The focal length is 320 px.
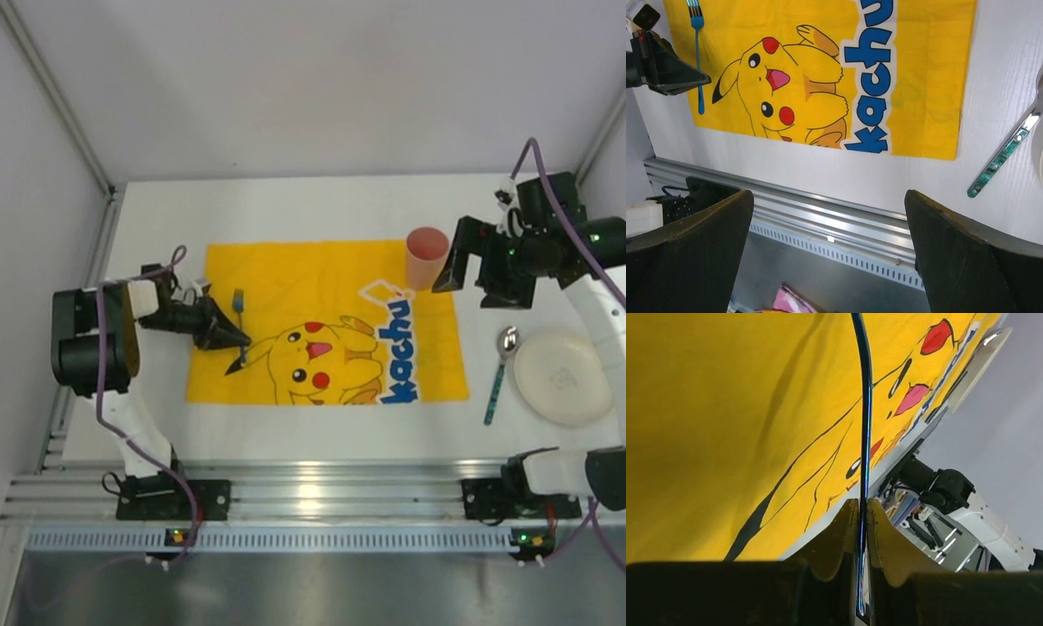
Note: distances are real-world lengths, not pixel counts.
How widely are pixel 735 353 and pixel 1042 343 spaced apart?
33.58 inches

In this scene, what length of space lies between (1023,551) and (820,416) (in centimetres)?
68.0

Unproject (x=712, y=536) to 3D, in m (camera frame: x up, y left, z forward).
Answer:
(-0.025, 0.046, 0.124)

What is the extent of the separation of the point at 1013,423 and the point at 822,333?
34.17 inches

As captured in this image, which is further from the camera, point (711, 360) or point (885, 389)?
point (885, 389)

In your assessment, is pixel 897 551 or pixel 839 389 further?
pixel 839 389

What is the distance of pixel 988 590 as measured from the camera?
31 mm

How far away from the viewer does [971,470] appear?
36.70 inches

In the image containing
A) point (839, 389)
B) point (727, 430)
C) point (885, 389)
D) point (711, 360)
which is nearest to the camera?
point (711, 360)

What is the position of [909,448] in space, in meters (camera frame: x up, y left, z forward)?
(0.045, -0.160, 0.672)

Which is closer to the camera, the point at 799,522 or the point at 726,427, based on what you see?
the point at 726,427

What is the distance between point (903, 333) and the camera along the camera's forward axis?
158 millimetres

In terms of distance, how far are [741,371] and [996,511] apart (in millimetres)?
1022

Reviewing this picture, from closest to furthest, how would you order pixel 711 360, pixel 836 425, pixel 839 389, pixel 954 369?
pixel 711 360, pixel 839 389, pixel 836 425, pixel 954 369

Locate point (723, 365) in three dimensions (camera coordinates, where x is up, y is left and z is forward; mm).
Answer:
(23, 24, 71)

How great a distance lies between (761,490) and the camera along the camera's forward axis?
13.6cm

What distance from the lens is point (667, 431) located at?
0.230ft

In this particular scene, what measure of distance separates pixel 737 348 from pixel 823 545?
5.5cm

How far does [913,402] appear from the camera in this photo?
1.022ft

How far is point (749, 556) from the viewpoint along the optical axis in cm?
18.3

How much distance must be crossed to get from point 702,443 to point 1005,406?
884mm

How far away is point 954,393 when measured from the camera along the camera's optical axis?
628mm

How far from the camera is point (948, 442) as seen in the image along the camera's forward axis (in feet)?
3.058
